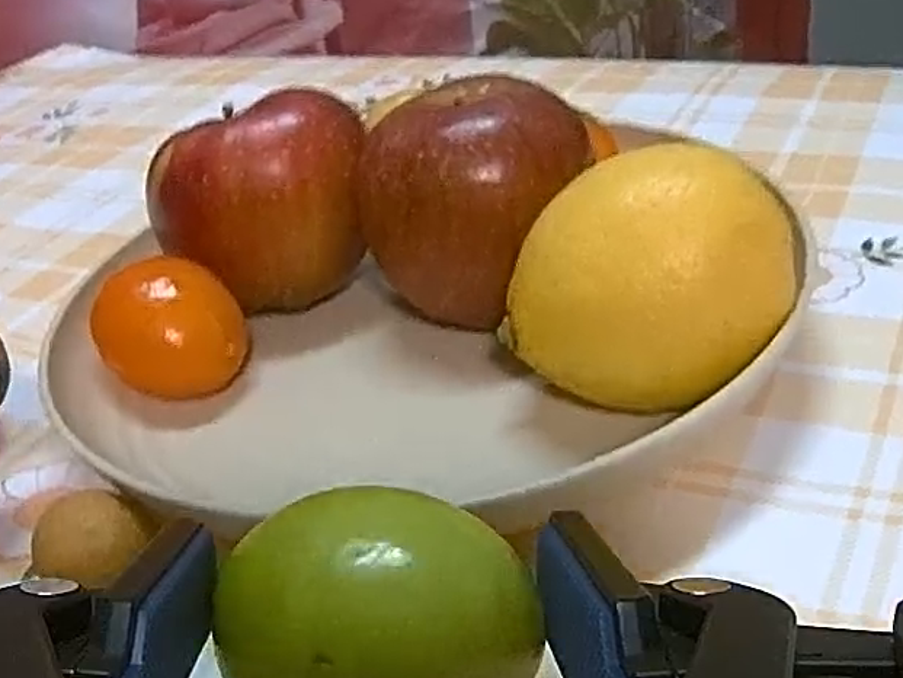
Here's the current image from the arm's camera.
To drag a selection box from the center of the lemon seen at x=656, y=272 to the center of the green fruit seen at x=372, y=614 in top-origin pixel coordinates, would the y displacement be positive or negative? positive
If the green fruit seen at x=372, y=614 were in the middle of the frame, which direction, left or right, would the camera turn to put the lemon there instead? right
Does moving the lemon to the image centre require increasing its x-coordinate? no
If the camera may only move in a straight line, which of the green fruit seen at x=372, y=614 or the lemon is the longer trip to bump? the lemon
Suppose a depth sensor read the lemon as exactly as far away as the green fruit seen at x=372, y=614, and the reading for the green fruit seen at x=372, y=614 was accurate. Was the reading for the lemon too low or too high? too low
